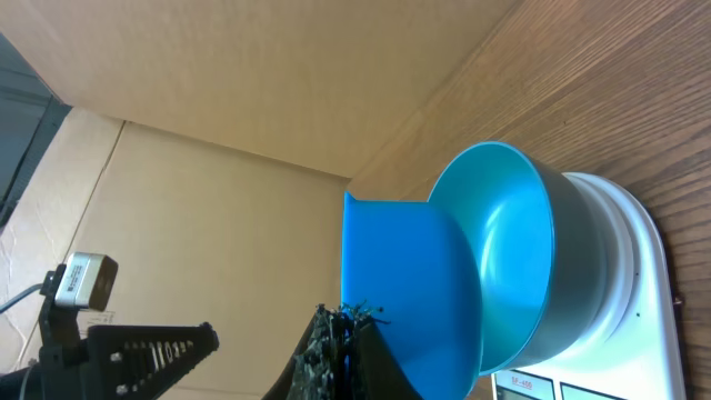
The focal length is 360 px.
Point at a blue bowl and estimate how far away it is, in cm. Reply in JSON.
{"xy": [517, 207], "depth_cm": 30.5}
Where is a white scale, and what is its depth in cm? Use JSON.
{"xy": [620, 365], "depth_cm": 22.5}
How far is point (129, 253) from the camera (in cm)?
84.2
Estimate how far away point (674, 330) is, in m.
0.209
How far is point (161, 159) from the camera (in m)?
0.895
